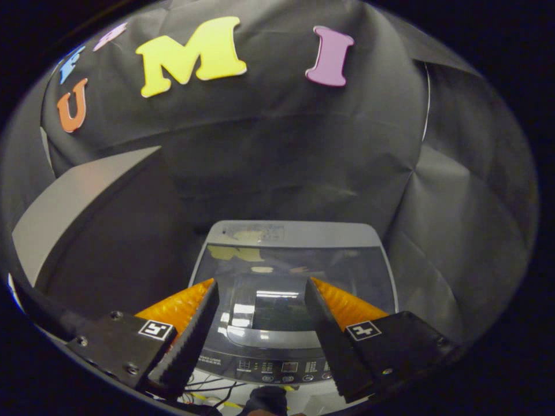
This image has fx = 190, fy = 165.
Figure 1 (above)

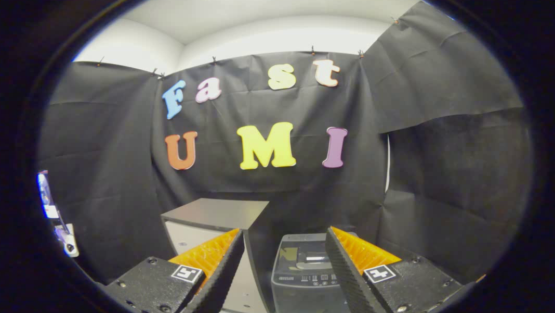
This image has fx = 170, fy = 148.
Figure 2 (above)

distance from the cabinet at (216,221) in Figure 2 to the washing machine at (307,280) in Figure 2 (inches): 15.2
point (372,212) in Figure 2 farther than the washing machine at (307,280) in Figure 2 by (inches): 20.1
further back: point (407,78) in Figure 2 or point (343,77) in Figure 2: point (343,77) in Figure 2
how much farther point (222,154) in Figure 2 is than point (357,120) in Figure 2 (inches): 5.6
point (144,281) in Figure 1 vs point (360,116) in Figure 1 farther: point (360,116) in Figure 1
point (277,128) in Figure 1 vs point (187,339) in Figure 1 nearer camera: point (187,339) in Figure 1
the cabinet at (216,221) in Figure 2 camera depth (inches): 18.6
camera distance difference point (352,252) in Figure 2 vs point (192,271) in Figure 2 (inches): 1.2
